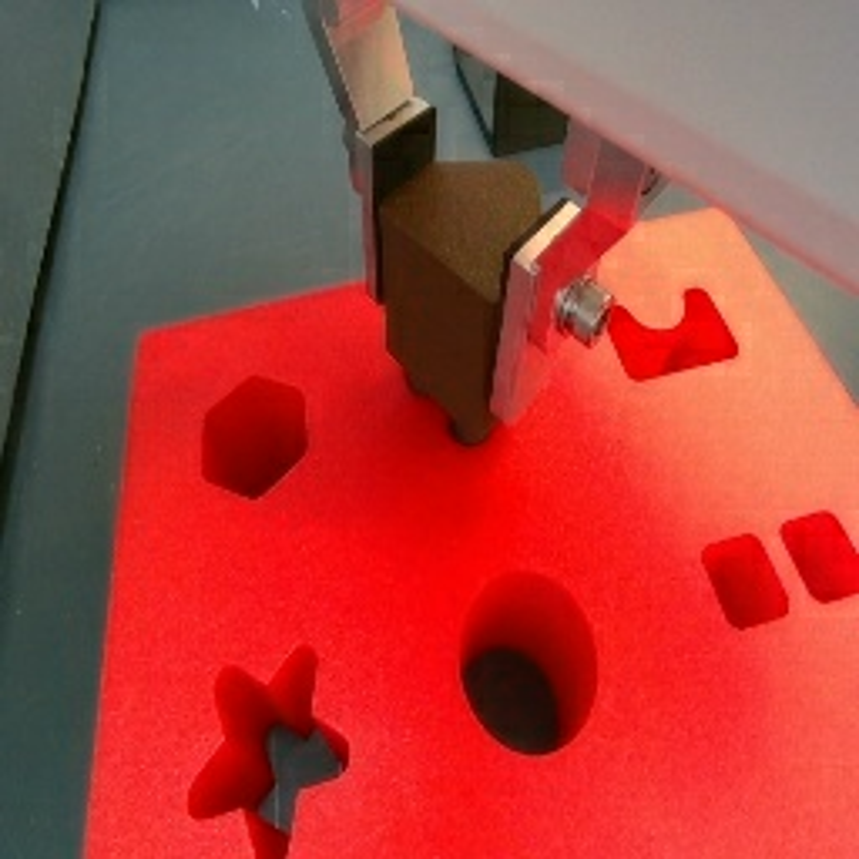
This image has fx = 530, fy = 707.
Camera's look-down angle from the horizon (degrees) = 55
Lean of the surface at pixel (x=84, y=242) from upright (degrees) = 90
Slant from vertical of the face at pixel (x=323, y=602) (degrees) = 89
